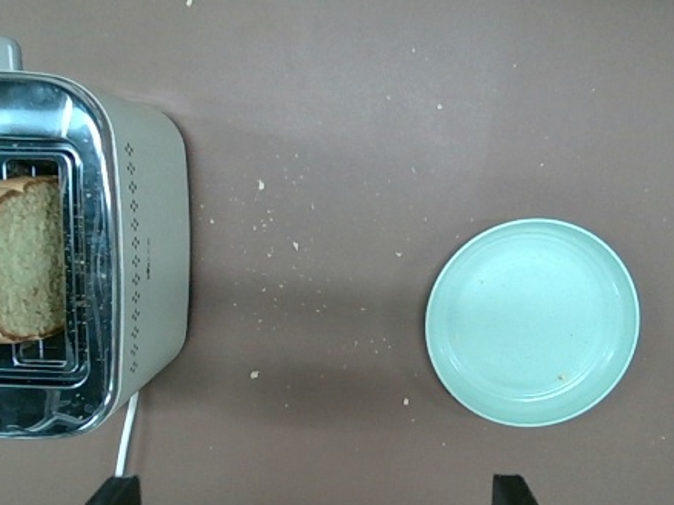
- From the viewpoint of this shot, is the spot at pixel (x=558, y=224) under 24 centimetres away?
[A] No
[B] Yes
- A
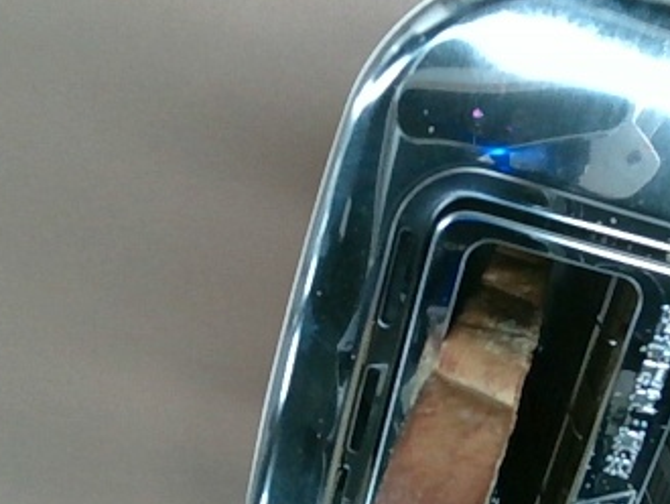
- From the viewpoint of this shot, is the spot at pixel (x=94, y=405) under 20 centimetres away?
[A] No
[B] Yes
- A
